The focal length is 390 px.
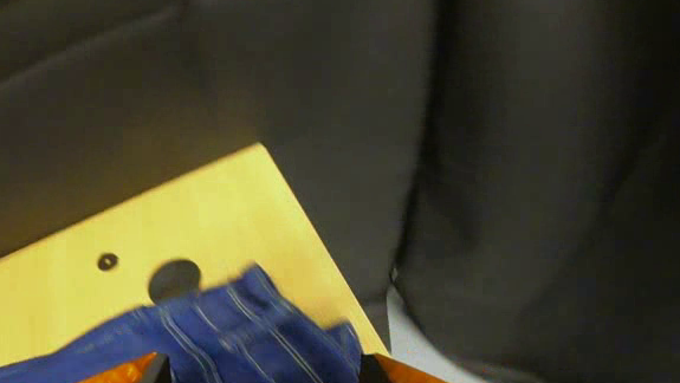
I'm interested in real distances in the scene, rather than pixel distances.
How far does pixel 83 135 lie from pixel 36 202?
10.6 cm

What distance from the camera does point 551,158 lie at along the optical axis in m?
0.368

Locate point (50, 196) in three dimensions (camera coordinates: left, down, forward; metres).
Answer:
(0.271, 0.004, 0.281)

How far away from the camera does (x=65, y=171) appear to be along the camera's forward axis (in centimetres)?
27.0

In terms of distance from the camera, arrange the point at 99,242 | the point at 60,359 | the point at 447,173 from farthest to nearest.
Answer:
the point at 447,173 > the point at 99,242 > the point at 60,359

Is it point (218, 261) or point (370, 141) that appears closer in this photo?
point (218, 261)

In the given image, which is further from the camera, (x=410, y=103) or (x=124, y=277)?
(x=410, y=103)

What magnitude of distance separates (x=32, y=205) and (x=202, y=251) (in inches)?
7.19

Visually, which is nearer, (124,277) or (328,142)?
(124,277)

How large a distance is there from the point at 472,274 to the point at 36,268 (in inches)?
23.52

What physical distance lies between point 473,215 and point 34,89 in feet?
1.684

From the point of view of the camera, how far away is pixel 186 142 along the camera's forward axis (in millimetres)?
324

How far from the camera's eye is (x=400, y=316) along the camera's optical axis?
819 mm

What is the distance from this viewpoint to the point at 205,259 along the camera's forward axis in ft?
1.028

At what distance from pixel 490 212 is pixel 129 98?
43.8 centimetres

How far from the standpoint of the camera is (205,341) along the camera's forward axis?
10.15 inches

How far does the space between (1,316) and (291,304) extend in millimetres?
322

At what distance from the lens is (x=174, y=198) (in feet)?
1.192

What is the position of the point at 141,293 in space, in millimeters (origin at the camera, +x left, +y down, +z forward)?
(173, 104, 290)

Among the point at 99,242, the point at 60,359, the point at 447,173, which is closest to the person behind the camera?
the point at 60,359

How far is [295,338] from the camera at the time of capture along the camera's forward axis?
0.255 meters

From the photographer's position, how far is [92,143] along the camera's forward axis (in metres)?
0.266

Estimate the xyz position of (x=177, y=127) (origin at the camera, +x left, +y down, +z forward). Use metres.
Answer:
(0.139, -0.066, 0.304)
